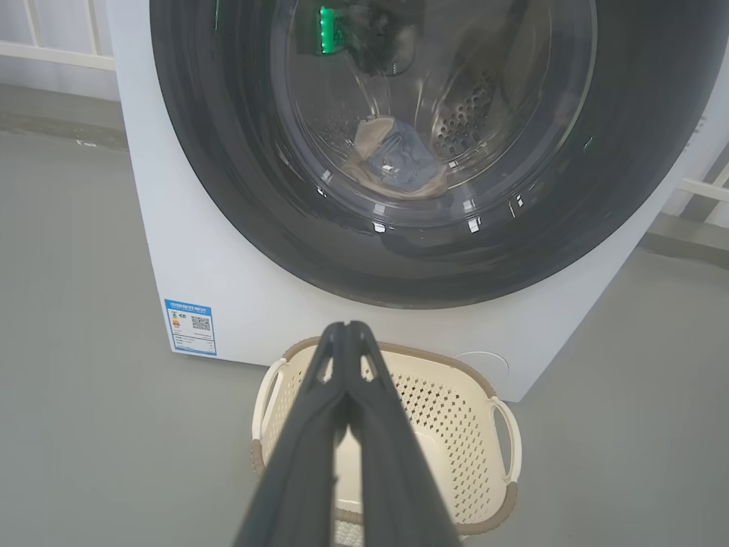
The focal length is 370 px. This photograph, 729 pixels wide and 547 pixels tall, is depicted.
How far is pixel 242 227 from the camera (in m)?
0.42

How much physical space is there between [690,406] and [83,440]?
3.599 ft

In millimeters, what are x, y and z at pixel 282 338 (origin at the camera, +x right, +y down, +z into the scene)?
(-124, 101, 562)

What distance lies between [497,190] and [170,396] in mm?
547

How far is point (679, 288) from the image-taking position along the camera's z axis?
117.2 cm

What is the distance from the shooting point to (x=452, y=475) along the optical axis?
0.52 metres

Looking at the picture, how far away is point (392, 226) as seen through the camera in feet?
1.45

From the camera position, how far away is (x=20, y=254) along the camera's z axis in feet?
2.42

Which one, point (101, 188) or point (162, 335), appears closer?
point (162, 335)

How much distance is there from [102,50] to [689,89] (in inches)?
56.02

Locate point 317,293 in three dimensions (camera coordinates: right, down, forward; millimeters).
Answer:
(-64, 29, 509)

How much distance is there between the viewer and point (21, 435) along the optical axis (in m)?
0.46

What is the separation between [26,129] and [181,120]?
123.9 centimetres

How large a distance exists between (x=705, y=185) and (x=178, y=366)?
73.06 inches

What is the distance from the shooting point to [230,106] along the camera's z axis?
362 mm

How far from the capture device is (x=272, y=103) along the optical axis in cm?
38.6

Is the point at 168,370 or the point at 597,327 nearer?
the point at 168,370

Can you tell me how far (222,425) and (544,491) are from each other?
1.613ft

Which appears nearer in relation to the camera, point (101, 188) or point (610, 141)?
point (610, 141)

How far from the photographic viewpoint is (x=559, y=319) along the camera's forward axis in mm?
523

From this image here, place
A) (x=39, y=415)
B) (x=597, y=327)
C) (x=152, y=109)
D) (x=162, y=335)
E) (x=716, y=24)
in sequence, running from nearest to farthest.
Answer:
(x=716, y=24)
(x=152, y=109)
(x=39, y=415)
(x=162, y=335)
(x=597, y=327)

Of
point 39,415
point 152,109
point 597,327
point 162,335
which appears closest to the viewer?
point 152,109

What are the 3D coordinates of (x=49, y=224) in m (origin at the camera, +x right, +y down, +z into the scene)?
(-0.732, -0.115, 0.836)
